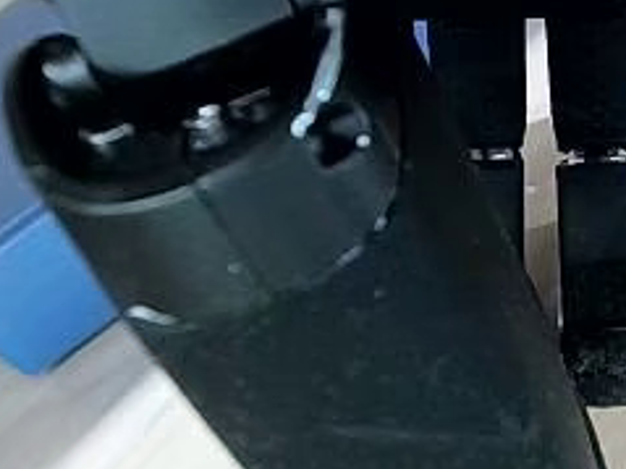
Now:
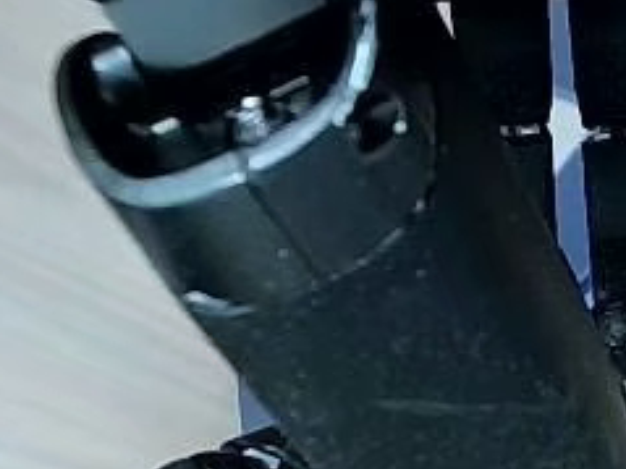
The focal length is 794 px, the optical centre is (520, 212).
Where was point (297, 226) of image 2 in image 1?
on the gripper
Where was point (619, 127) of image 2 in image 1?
moved
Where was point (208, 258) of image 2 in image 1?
on the gripper
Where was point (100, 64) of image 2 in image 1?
on the gripper
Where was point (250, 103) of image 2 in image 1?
moved
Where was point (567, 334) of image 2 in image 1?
on the gripper
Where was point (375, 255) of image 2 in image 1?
on the gripper
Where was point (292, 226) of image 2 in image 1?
on the gripper
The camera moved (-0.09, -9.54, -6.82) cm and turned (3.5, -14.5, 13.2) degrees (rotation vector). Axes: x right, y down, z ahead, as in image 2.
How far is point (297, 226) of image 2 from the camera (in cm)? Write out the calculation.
Match in image 1: it moves with the camera, so can't triangulate
Depth by eye ≈ 6.0 cm
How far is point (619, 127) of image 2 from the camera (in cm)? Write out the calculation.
Match in image 1: it moved, so can't triangulate
Depth by eye ≈ 15.1 cm
